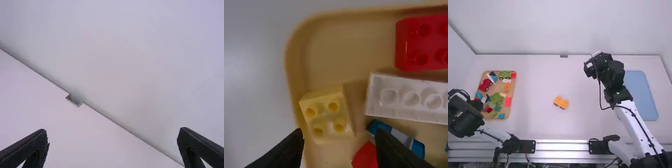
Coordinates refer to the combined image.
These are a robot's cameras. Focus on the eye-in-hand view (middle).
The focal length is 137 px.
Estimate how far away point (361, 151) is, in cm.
12.5
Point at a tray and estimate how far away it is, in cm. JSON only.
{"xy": [347, 45], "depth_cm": 10.3}
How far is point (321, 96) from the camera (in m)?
0.098
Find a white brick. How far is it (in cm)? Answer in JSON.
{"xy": [409, 98], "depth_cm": 10.1}
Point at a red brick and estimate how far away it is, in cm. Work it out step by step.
Position in the image: (420, 44)
Edges: (421, 16), (421, 70)
Size in pixels = 70 − 16 = 54 px
True size ≈ 3.2 cm
Depth = focal length × true size / size in pixels = 137 × 3.2 / 54 = 8.1 cm
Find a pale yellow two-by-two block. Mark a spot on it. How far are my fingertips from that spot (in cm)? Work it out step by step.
Where the fingertips would meet: pixel (339, 135), depth ≈ 9.5 cm
Pale yellow two-by-two block: pixel (328, 115), depth ≈ 10.0 cm
Forward = object depth − fingertip depth = 10.0 − 9.5 = 0.5 cm
Right of the fingertips ≈ -0.8 cm
Down from the fingertips ≈ -1.2 cm
Total distance = √(forward² + right² + down²) = √(0.5² + (-0.8)² + (-1.2)²) = 1.5 cm
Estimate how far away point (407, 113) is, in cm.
10.4
